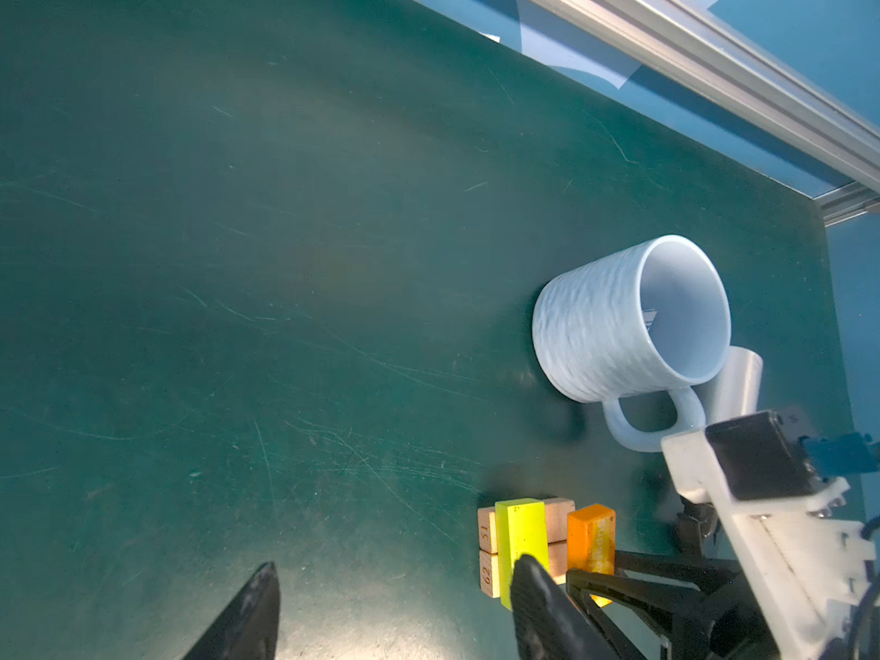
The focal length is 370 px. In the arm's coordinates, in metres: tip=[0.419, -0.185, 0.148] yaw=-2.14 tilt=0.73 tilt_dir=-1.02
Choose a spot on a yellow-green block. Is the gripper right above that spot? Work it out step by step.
Yellow-green block: at (520, 514)
Going straight down, the gripper lands at: (307, 499)
Gap right in the picture ≈ 0.131 m
Gap up in the picture ≈ -0.014 m
Picture right, in the arm's axes = (cos(yaw), sin(yaw)) = (cos(-2.14), sin(-2.14)) = (-0.539, -0.842)
Picture up, in the arm's axes = (-sin(yaw), cos(yaw)) = (0.842, -0.539)
Move = gap right × picture right + gap up × picture up = 0.131 × (-0.539, -0.842) + (-0.014) × (0.842, -0.539) = (-0.082, -0.103) m
Goal = tip + move = (0.419, -0.185) + (-0.082, -0.103) = (0.337, -0.288) m
Distance to move = √((-0.082)² + (-0.103)²) = 0.132 m
Lined up (within 0.02 m)? 0.132 ≥ 0.02, so no
